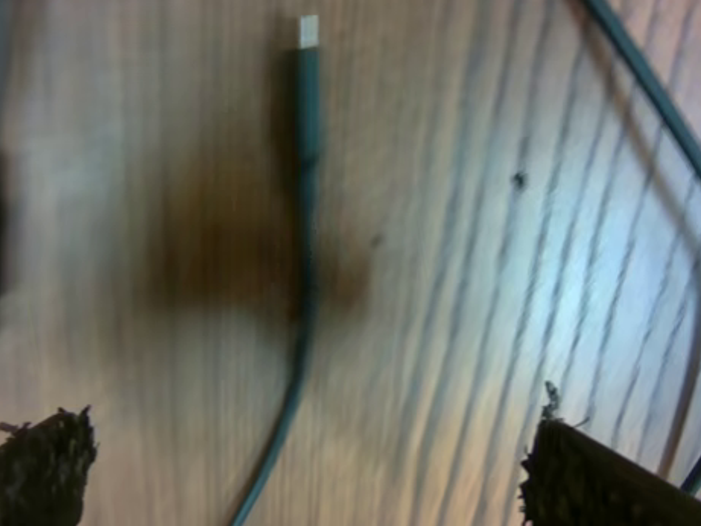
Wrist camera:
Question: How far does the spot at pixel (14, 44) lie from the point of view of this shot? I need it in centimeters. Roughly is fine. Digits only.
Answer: 10

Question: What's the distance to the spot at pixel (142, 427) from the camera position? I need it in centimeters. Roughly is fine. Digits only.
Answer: 14

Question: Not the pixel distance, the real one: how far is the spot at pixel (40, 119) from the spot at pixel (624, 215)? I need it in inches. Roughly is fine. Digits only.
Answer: 6

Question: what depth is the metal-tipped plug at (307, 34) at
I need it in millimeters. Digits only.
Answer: 112

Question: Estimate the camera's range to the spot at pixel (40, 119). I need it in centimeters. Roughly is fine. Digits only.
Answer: 11

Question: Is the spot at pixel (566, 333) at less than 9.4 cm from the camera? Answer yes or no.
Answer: No

